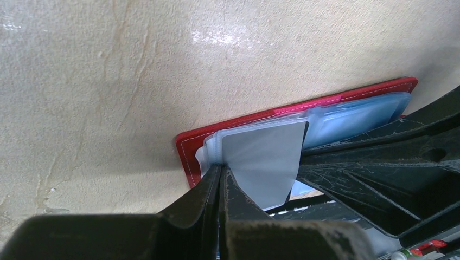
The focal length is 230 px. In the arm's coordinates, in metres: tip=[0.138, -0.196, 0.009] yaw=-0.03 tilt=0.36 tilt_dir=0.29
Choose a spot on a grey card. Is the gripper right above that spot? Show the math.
Grey card: pixel (266, 157)
Going straight down, the gripper lands at: (218, 163)
Gap right in the picture ≈ 0.030 m
Gap up in the picture ≈ 0.005 m
Picture right, in the arm's axes = (cos(yaw), sin(yaw)) = (cos(-0.03), sin(-0.03)) = (1.000, -0.030)
Picture up, in the arm's axes = (-sin(yaw), cos(yaw)) = (0.030, 1.000)
Move = gap right × picture right + gap up × picture up = 0.030 × (1.000, -0.030) + 0.005 × (0.030, 1.000) = (0.030, 0.004) m
Target = tip + move = (0.138, -0.196) + (0.030, 0.004) = (0.168, -0.192) m
Distance to move = √(0.030² + 0.004²) = 0.030 m
Lined up (within 0.02 m)? 0.030 ≥ 0.02, so no
